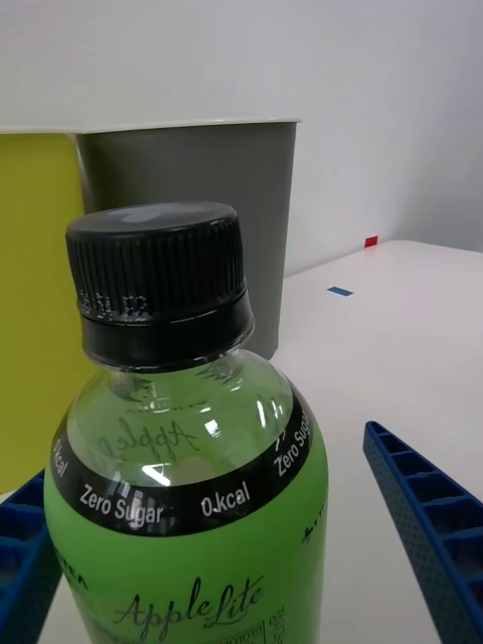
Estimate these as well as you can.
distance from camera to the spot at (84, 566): 2.7 in
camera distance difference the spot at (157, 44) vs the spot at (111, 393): 13.5 in
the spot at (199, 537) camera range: 2.5 in
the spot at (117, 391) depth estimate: 3.0 in
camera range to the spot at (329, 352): 16.7 in
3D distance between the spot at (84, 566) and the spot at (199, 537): 0.9 in
